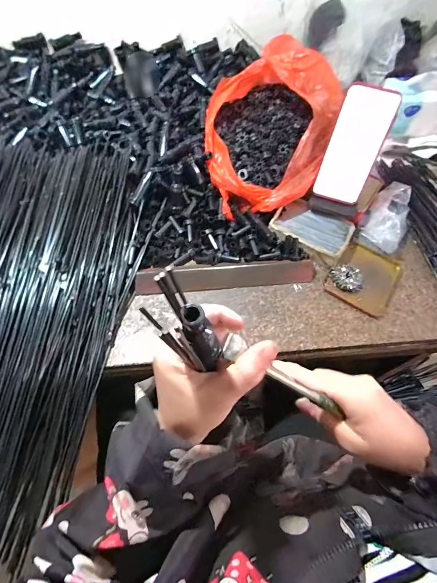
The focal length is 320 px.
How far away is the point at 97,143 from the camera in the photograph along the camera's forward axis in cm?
56.4

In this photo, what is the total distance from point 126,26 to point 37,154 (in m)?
0.38

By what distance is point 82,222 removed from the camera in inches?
19.39

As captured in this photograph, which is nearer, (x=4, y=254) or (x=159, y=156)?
(x=4, y=254)

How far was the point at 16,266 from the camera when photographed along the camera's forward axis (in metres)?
0.46

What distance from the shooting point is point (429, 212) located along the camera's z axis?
0.59 m

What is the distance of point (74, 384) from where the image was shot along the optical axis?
1.399ft

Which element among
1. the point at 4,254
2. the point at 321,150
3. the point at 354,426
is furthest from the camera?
the point at 321,150

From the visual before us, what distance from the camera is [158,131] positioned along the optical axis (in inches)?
23.39

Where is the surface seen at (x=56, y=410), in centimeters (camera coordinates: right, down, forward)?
(-20.9, 15.4, 41.1)

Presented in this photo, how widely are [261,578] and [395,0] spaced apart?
0.99m

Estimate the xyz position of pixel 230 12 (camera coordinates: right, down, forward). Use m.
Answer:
(0.025, -0.575, 0.658)

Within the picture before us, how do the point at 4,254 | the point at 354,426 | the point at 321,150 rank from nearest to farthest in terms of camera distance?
the point at 354,426
the point at 4,254
the point at 321,150

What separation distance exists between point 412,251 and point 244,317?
13.45 inches

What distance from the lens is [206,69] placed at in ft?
2.24

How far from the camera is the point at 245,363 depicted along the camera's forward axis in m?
0.21

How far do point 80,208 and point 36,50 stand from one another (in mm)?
436

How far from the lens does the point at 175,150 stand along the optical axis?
22.27 inches

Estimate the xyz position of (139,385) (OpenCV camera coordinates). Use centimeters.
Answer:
(-6.5, 7.7, 26.2)

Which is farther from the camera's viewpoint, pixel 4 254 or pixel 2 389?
pixel 4 254

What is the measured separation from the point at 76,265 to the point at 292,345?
34.1 cm

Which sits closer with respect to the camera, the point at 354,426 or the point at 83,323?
the point at 354,426

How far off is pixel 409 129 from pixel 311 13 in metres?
0.30
